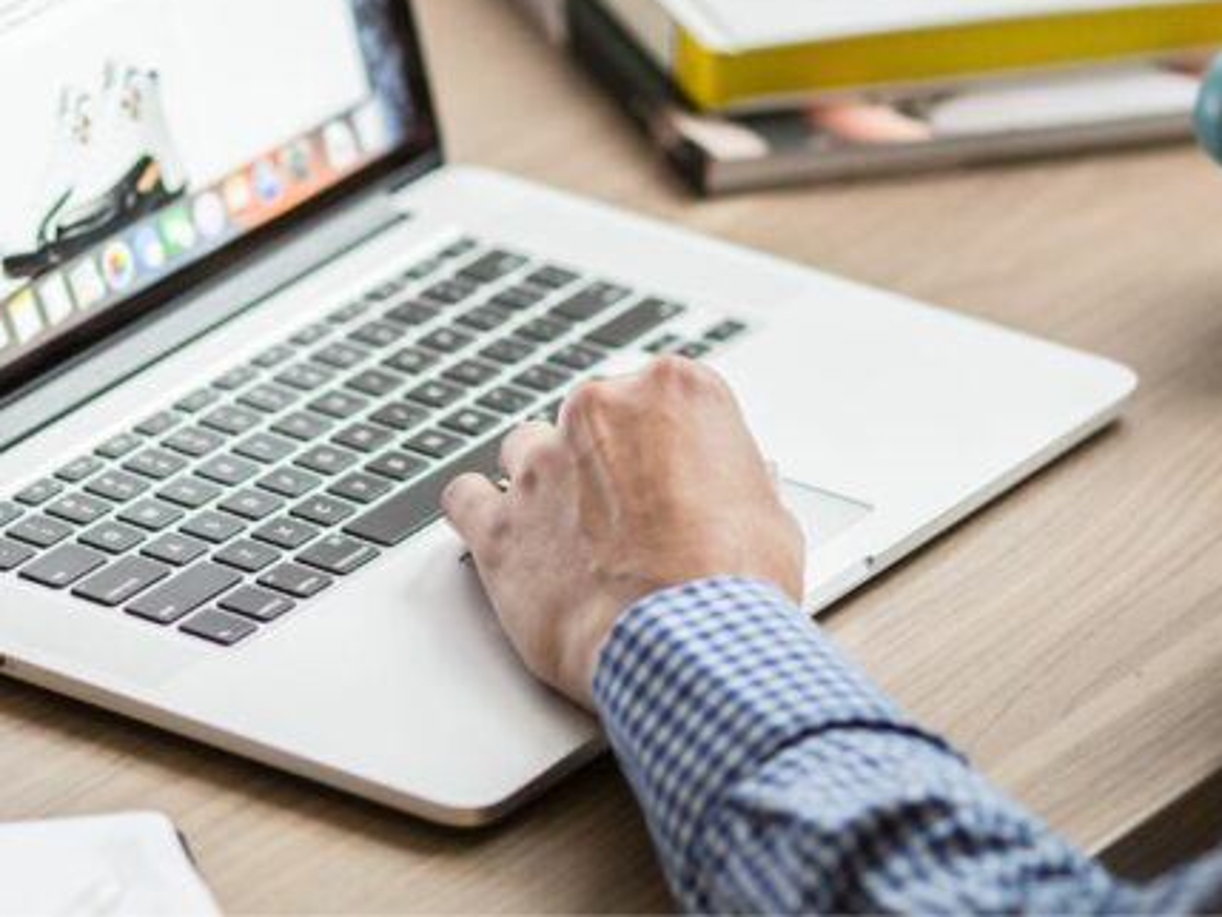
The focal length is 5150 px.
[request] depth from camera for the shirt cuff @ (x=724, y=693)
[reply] 1.35 meters
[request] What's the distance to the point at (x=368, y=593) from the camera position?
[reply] 1.46 meters
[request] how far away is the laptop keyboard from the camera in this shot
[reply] 1.53 meters
